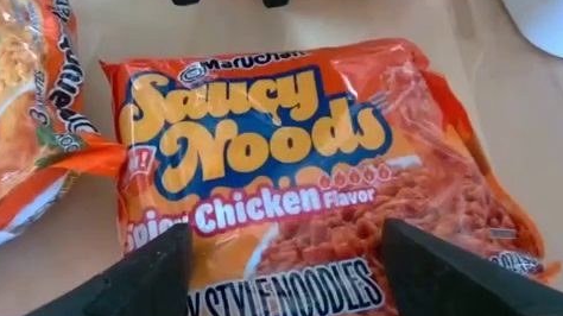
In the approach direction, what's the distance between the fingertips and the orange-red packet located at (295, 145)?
Roughly 2.2 cm.
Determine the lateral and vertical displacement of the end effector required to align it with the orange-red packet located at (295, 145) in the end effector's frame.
Right: 0.6 cm; up: 2.3 cm.
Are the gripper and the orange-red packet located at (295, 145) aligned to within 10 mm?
No.
